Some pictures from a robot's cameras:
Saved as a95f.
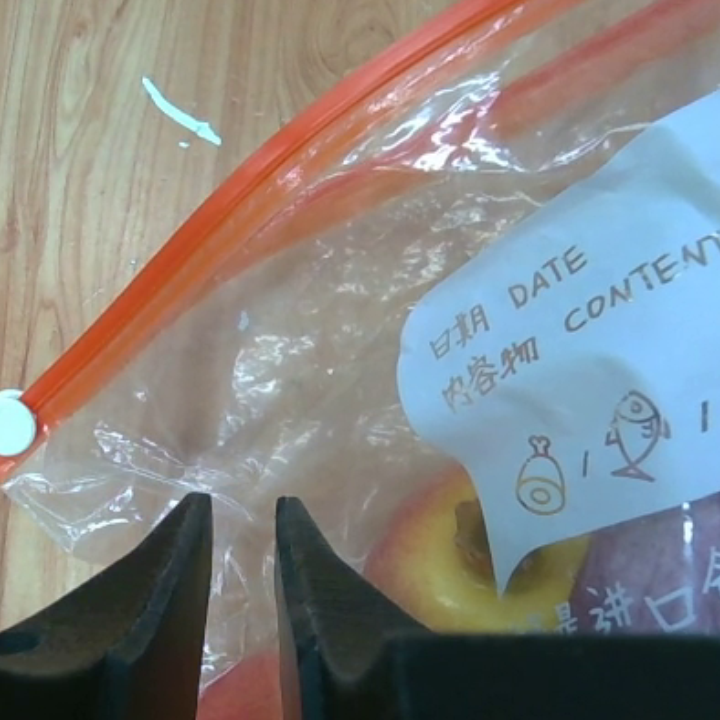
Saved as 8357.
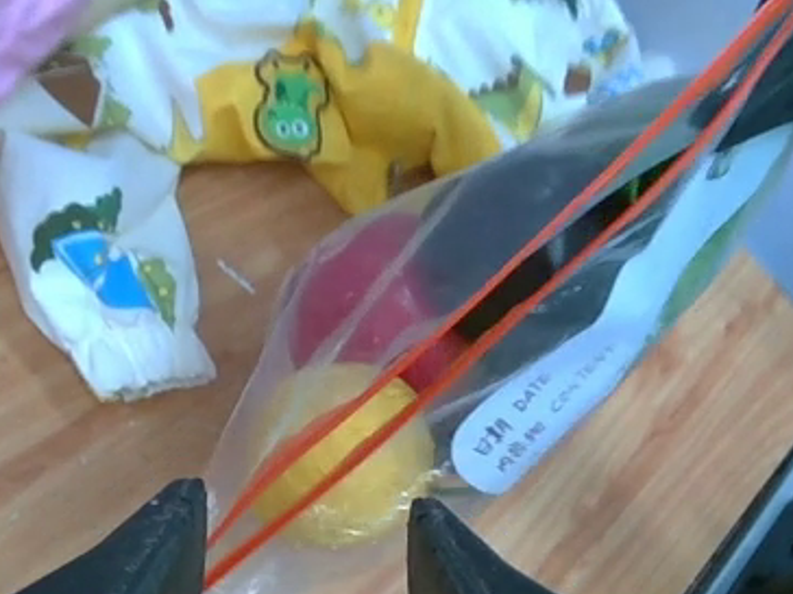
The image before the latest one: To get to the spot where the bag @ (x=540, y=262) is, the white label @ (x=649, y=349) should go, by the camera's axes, 0.4 inches left, 0.6 inches up and 0.5 inches forward.
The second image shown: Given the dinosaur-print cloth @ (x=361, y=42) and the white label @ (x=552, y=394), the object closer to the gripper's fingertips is the white label.
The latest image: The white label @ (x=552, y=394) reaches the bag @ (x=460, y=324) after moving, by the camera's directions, 1.0 inches left, 0.7 inches up and 0.4 inches back.
